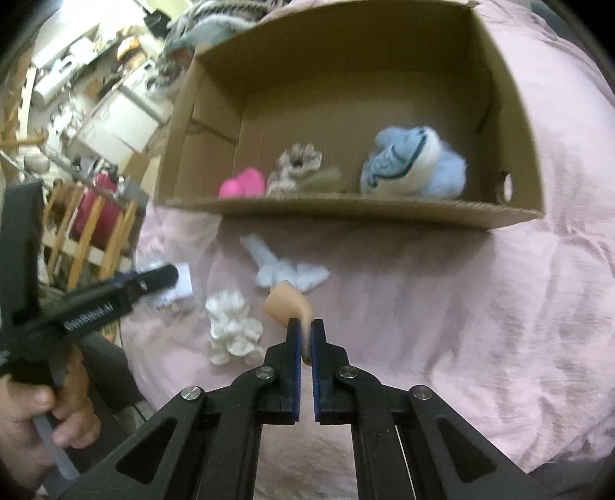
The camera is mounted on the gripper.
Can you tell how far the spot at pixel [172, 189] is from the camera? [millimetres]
About 191 millimetres.
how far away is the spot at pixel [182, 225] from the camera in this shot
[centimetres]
The spot at pixel [182, 225] sits about 27.2 centimetres away.
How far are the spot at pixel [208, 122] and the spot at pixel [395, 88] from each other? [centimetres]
Just about 20.5 centimetres.
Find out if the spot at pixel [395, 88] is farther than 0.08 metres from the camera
Yes
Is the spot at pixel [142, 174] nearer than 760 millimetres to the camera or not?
No
